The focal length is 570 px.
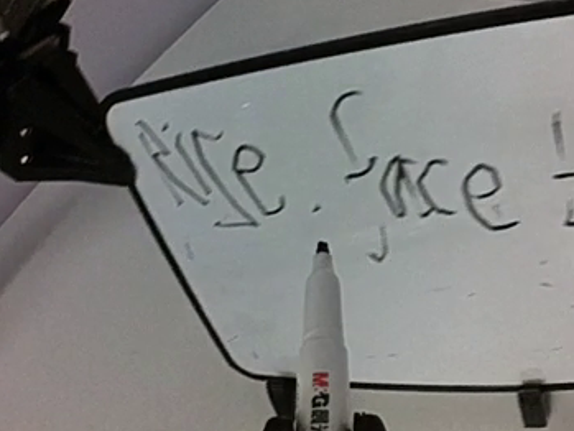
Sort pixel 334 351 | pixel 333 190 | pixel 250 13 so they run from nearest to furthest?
pixel 334 351
pixel 333 190
pixel 250 13

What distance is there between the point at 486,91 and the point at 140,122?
16.5cm

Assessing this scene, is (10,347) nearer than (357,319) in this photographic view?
No

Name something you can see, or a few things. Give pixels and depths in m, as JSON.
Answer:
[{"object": "white marker", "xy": [319, 380], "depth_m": 0.102}, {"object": "board", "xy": [505, 315], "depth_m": 0.261}]

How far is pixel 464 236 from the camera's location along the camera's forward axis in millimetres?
242

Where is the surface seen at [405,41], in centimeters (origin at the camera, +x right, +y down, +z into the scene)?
(4.3, -6.4, 19.9)

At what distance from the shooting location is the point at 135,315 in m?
0.485

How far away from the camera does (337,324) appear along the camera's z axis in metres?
0.116

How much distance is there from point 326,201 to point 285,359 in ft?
0.436

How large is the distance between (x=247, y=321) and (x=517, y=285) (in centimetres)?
16.0

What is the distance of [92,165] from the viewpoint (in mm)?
297

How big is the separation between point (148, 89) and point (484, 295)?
0.188m

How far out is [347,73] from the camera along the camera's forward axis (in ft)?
0.705

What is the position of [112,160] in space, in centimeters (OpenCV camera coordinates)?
(-9.2, -2.8, 29.0)

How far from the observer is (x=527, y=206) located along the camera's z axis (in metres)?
0.221

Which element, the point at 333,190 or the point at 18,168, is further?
the point at 18,168

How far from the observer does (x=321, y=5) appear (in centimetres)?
67.9

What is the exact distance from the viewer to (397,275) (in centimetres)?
27.1
